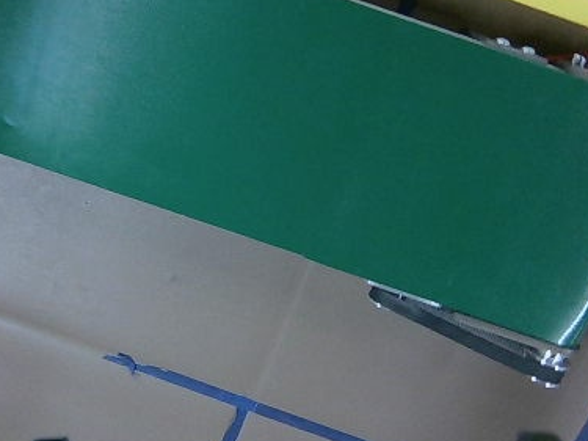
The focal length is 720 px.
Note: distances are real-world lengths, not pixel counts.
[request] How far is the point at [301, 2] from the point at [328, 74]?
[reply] roughly 4.1 cm
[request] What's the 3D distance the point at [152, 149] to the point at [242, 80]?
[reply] roughly 6.7 cm
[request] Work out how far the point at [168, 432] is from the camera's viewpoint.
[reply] roughly 57.4 cm
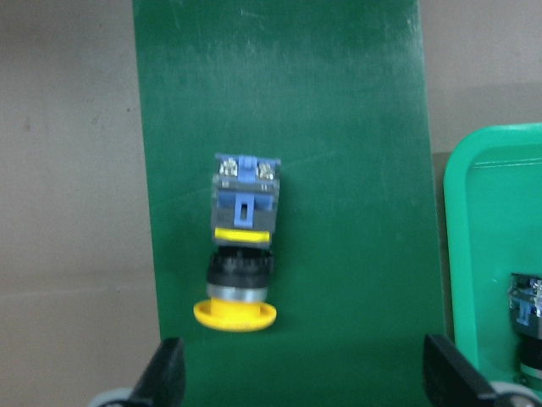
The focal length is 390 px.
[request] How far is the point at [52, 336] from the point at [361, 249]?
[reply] roughly 21.9 cm
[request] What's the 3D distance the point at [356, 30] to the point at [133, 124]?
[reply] roughly 15.9 cm
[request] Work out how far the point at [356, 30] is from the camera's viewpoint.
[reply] roughly 20.3 cm
